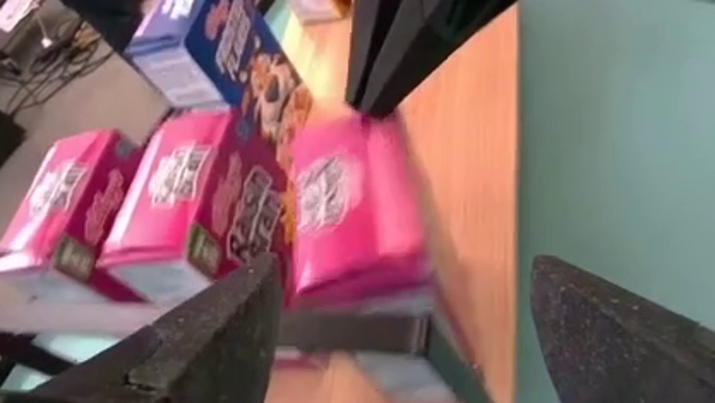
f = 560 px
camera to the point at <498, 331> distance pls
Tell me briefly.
The point at <498, 331> is at a depth of 26.1 centimeters.
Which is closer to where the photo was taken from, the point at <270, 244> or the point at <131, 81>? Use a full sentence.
The point at <270, 244> and the point at <131, 81> differ in depth, and the closer of them is the point at <270, 244>.
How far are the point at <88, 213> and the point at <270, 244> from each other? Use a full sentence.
The actual distance between the point at <88, 213> and the point at <270, 244> is close to 8.0 centimeters.
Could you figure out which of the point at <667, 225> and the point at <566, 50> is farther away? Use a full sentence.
Comparing the point at <667, 225> with the point at <566, 50>, the object at greater depth is the point at <566, 50>.
